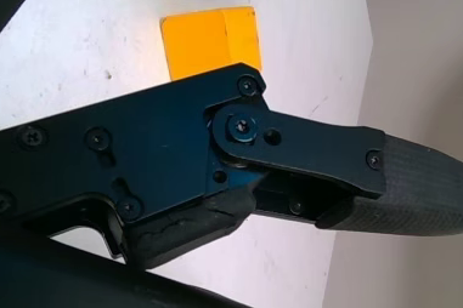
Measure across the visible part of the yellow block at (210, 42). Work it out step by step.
Actual size ≈ 5.2 cm
Endpoints: (166, 48), (256, 37)
Apparent size = sqrt((256 - 166)^2 + (48 - 37)^2) = 91 px
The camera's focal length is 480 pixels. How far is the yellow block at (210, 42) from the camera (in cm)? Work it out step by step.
Distance from the camera = focal length * actual size / apparent size = 480 * 5.2 / 91 = 27.4 cm
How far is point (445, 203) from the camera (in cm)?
10.0
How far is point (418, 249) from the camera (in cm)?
59.0
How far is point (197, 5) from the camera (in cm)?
29.9
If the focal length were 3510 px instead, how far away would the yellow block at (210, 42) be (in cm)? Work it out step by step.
Distance from the camera = focal length * actual size / apparent size = 3510 * 5.2 / 91 = 200.6 cm
